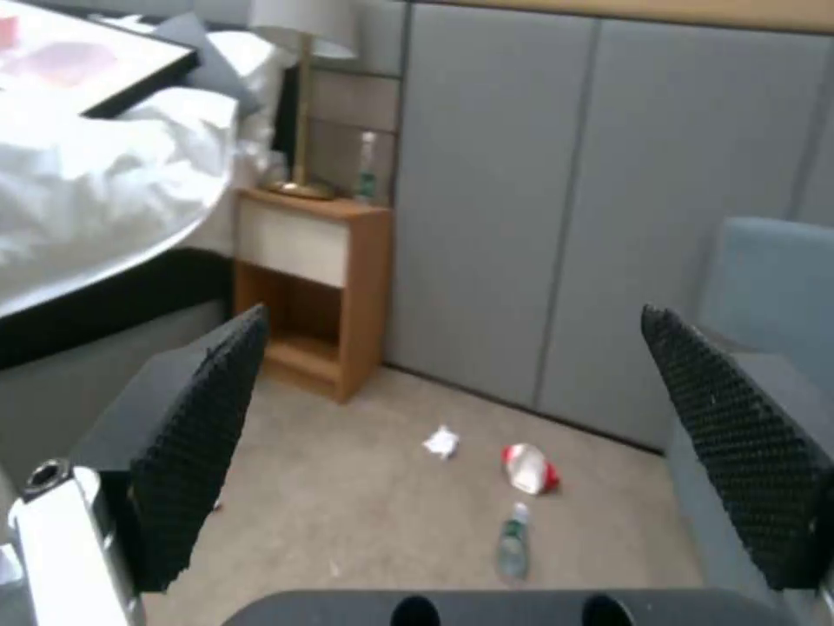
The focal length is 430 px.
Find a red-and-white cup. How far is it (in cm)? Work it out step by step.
Location: (529, 467)
Opposite edges: (506, 474), (551, 464)
Span in pixels = sqrt((551 - 506)^2 + (474 - 464)^2) = 46 px
True span ≈ 11.4 cm
Depth = focal length * true span / span in pixels = 430 * 11.4 / 46 = 106.6 cm
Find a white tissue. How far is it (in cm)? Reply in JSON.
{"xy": [441, 442], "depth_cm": 115.3}
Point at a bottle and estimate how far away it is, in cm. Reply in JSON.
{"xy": [513, 543], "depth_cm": 81.1}
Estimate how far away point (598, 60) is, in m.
1.124
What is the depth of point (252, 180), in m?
1.239
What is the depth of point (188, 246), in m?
1.060
